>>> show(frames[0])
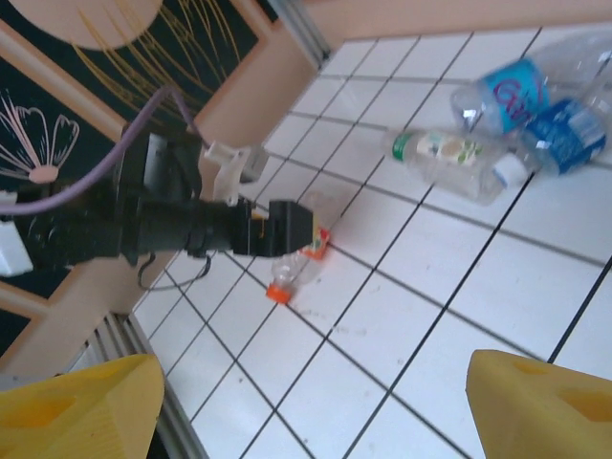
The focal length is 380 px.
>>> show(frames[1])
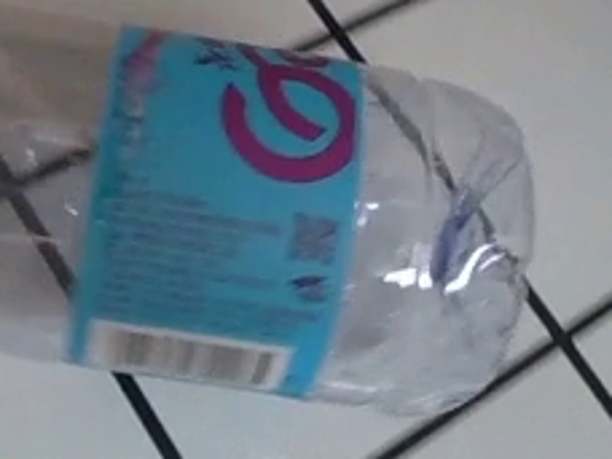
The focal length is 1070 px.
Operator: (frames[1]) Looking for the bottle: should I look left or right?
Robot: left
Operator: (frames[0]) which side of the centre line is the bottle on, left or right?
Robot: right
